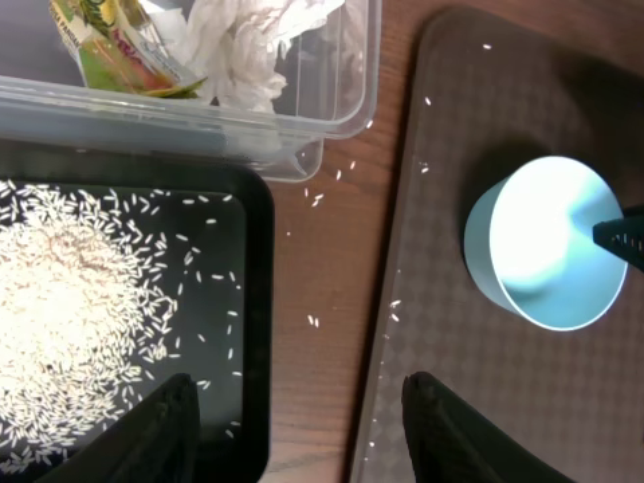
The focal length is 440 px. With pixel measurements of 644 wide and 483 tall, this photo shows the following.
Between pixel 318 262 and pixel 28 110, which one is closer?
pixel 28 110

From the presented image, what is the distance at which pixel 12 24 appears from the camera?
0.248 meters

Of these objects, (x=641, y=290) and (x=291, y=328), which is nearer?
(x=291, y=328)

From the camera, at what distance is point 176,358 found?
0.871 feet

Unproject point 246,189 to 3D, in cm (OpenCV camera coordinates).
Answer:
(-4.9, -3.3, 27.6)

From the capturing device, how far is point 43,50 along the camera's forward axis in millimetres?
253

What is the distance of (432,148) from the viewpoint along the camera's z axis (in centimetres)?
33.3

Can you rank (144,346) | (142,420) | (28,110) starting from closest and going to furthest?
1. (142,420)
2. (28,110)
3. (144,346)

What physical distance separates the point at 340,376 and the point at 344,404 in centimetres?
2.0

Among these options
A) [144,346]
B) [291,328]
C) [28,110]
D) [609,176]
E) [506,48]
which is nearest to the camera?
[28,110]

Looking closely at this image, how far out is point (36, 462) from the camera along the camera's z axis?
0.237 m

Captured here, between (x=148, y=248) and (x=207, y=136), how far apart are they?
3.50 inches

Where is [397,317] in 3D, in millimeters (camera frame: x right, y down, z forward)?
(54, 54, 316)

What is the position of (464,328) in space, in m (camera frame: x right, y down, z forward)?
(0.107, 0.065, 0.334)

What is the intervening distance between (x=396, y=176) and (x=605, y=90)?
0.221 meters

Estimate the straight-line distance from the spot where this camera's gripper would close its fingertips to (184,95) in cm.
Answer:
17.1

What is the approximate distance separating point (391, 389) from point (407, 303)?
62 mm

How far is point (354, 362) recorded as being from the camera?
1.008ft

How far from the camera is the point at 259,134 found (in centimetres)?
22.2

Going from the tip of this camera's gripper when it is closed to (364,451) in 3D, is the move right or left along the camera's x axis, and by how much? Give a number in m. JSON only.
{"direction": "right", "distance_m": 0.035}

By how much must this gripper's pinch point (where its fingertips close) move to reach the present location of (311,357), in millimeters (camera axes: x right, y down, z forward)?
(-1, 45, 202)

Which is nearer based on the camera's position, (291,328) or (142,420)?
(142,420)

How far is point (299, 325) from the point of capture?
0.970 feet

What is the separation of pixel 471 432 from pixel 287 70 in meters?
0.273

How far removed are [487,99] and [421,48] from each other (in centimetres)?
6.8

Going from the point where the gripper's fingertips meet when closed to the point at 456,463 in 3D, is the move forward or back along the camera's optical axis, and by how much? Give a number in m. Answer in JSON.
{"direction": "back", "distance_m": 0.028}

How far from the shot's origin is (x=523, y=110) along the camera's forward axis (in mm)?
363
